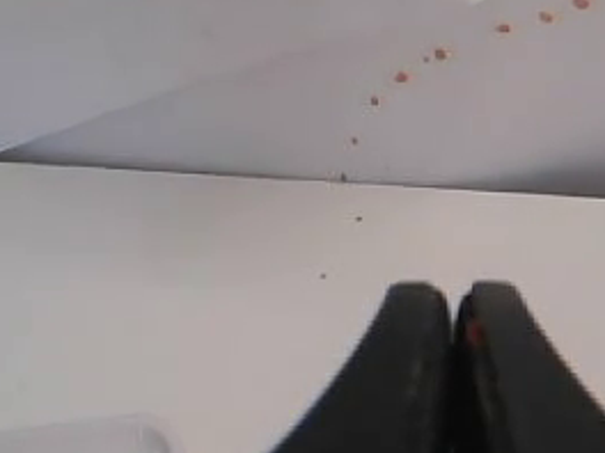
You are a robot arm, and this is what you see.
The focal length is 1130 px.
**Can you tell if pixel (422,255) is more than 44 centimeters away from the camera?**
yes

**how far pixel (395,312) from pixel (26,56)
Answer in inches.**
approx. 25.3 inches

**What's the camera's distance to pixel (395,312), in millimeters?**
approx. 110 millimeters

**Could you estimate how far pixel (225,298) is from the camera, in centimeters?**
approx. 63.6 centimeters

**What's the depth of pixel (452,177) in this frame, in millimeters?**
approx. 685 millimeters

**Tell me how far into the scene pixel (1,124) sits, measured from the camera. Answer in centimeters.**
approx. 76.7 centimeters

